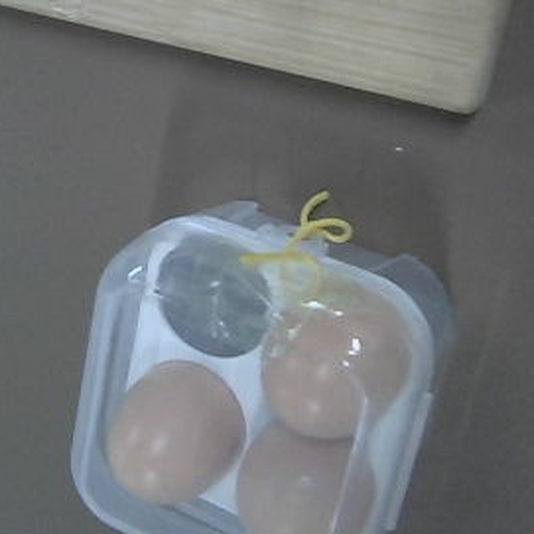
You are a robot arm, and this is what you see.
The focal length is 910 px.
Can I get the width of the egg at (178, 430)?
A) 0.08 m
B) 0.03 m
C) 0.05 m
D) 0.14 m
C
